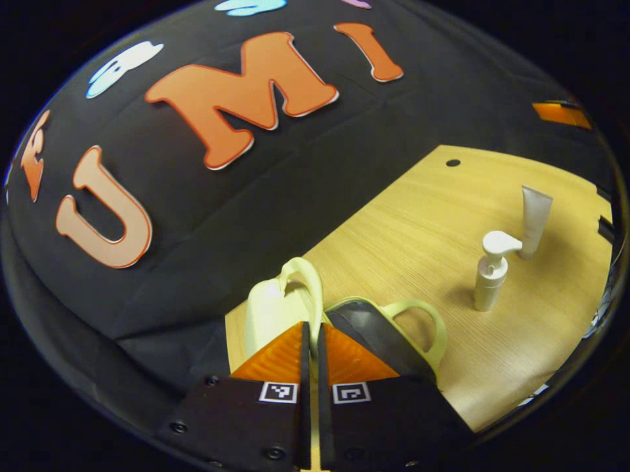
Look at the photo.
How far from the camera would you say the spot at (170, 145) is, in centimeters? 33 cm
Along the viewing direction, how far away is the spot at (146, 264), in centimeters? 43 cm
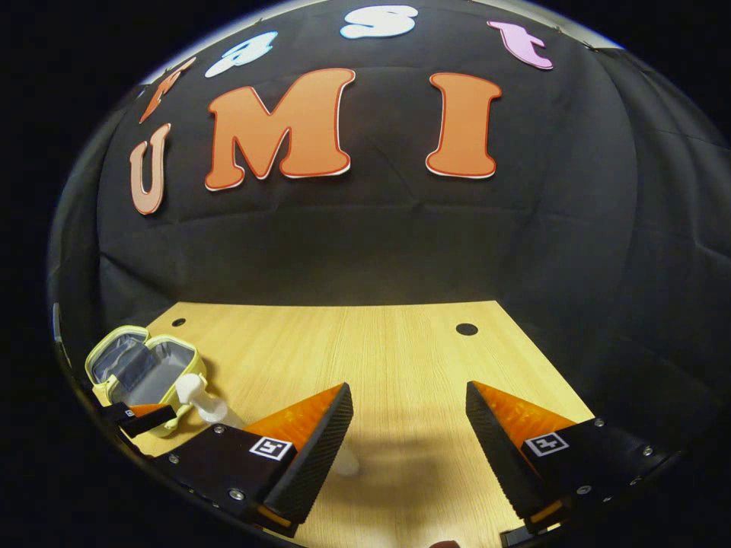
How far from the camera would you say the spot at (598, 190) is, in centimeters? 37 cm
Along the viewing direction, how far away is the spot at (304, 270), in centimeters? 62 cm
